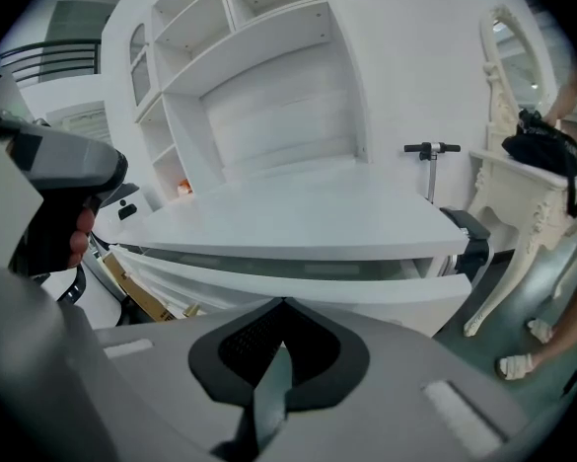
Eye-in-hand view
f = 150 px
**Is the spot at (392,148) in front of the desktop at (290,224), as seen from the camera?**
Nope

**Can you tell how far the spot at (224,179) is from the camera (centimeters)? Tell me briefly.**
From the lens, the spot at (224,179) is about 76.0 centimeters away.

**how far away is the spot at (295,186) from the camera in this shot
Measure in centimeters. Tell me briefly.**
The estimated depth of the spot at (295,186) from the camera is 29.4 centimeters.

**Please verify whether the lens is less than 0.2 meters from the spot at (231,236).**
Yep

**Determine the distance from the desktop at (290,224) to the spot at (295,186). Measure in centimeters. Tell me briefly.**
Measured point to point, the desktop at (290,224) and the spot at (295,186) are 16.2 centimeters apart.

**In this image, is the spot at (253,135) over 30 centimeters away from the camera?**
Yep

